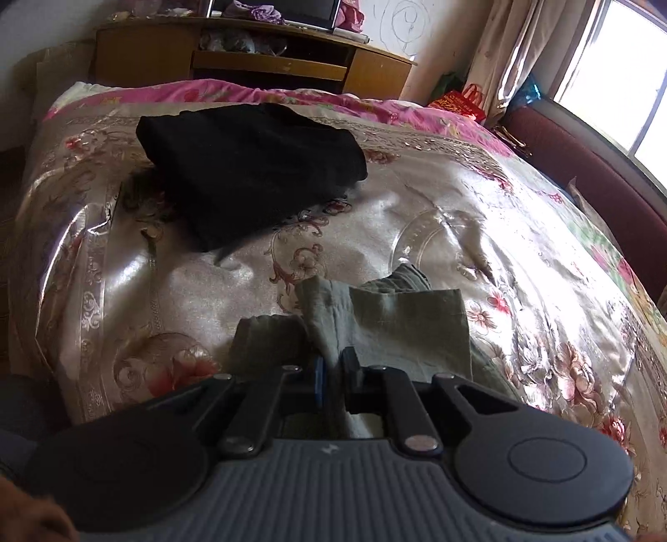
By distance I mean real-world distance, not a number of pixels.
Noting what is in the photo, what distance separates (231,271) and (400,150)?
441 mm

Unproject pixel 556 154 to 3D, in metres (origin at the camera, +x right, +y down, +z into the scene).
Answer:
(1.496, -0.821, 1.507)

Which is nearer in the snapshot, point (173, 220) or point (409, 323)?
point (409, 323)

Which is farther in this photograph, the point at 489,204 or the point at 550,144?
the point at 550,144

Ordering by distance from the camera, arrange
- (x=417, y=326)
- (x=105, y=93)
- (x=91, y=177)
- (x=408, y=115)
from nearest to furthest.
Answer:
(x=417, y=326)
(x=91, y=177)
(x=105, y=93)
(x=408, y=115)

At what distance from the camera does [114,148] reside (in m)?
0.307

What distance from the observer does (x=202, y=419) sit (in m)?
0.063

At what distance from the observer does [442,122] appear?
855mm

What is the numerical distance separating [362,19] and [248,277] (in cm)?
175.6

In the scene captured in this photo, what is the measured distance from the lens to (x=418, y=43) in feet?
5.340

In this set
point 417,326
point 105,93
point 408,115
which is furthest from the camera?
point 408,115

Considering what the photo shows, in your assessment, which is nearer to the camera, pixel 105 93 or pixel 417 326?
pixel 417 326

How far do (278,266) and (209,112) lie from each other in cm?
24.6

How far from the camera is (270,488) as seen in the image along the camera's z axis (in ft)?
0.148

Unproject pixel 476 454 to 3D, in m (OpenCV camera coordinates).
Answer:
(0.030, 0.036, 0.051)

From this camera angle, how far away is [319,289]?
6.32 inches

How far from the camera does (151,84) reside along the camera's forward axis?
30.64 inches

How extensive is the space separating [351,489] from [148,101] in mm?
604

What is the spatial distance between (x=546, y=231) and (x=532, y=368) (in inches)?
15.78

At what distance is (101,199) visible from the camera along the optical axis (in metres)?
0.229

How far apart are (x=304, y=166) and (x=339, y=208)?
6.0 cm

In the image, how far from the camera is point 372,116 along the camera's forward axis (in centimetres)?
69.9

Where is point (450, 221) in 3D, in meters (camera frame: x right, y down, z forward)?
(0.160, -0.077, 0.381)
